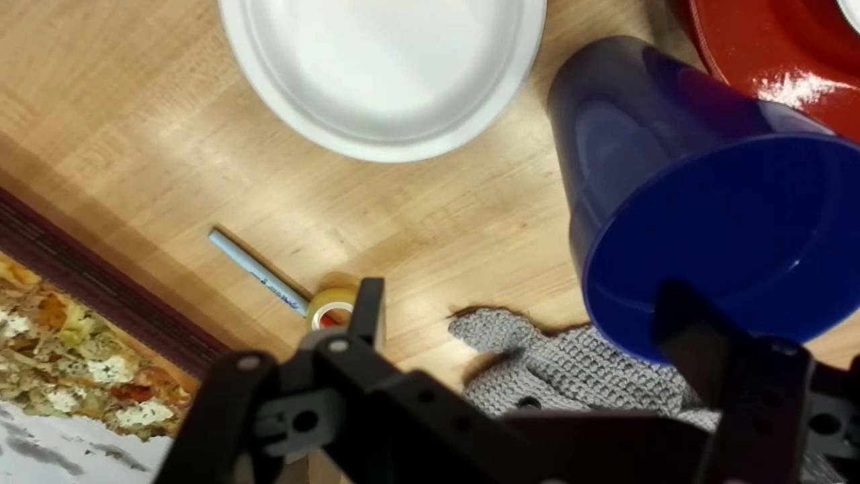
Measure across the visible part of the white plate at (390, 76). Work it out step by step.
Real span ≈ 13.9 cm
Edge pixels: (250, 81), (523, 81)
Apparent span = 523 − 250 = 273 px
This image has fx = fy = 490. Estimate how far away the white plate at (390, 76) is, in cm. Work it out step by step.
Depth = focal length × real span / apparent span = 490 × 13.9 / 273 = 24.9 cm
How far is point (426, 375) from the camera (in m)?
0.096
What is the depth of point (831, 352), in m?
0.372
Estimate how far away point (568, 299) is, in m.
0.355
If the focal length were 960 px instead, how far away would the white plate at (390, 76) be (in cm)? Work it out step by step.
Depth = focal length × real span / apparent span = 960 × 13.9 / 273 = 48.9 cm
